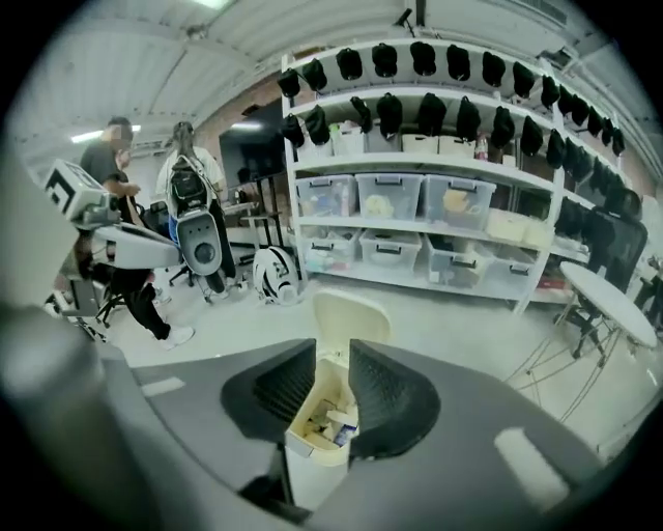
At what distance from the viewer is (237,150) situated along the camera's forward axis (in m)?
1.382

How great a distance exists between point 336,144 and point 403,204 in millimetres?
663

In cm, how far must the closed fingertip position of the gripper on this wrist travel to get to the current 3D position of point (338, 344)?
33.9

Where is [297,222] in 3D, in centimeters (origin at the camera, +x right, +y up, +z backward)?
(-30.8, 35.0, -127.2)

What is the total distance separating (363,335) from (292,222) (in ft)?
6.609

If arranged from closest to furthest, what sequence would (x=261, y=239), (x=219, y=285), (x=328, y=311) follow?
1. (x=328, y=311)
2. (x=219, y=285)
3. (x=261, y=239)

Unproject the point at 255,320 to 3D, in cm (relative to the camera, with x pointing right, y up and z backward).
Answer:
(-59.8, -43.0, -107.1)

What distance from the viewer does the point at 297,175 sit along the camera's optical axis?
1220mm

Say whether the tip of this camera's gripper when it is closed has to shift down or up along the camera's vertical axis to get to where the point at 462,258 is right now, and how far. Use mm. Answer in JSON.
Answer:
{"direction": "up", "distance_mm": 86}

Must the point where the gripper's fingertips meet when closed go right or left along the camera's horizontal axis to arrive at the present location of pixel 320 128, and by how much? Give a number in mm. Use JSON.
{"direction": "left", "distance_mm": 83}

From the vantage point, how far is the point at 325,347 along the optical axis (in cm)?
42.9

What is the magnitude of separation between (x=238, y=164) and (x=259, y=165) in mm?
370

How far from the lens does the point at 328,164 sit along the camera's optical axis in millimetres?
972

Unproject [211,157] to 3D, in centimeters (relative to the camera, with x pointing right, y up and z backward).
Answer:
(-101.4, 88.4, -94.3)

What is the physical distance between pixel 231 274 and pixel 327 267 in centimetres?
107.5

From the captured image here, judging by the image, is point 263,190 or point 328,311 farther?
point 263,190

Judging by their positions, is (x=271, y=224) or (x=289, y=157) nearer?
(x=289, y=157)

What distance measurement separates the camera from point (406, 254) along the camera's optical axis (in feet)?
3.320

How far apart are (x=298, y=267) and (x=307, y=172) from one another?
3.234 feet

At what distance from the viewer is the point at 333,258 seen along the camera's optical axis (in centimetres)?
124.1

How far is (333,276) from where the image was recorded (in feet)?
5.195

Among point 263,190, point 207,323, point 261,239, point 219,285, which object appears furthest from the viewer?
point 261,239

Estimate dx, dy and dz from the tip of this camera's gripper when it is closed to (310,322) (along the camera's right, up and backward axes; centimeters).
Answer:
(-16.5, -35.8, -95.9)

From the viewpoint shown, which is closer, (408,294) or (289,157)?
(289,157)

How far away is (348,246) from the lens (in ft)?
3.666

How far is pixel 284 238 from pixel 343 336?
6.594 ft

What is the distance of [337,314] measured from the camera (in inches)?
13.00
